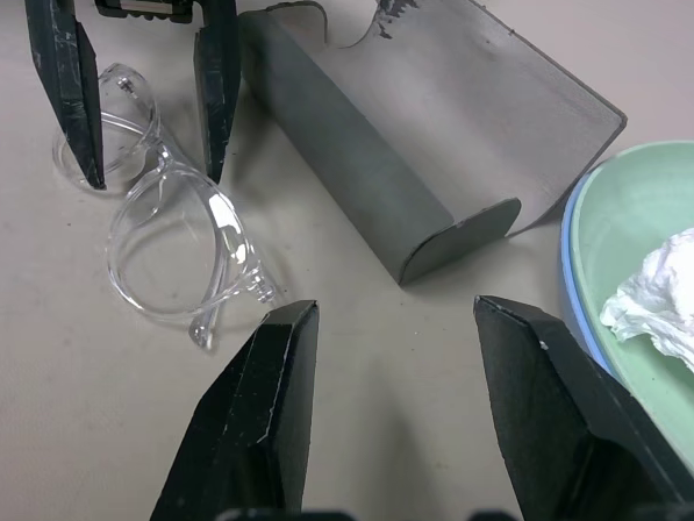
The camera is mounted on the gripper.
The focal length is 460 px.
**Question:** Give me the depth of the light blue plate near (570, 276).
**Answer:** around 145mm

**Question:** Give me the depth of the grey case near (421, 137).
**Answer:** around 221mm

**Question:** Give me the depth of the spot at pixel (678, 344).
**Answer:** around 132mm

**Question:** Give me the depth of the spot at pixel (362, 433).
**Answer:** around 136mm

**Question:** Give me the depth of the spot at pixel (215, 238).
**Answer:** around 169mm

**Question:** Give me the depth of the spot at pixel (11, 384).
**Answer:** around 129mm

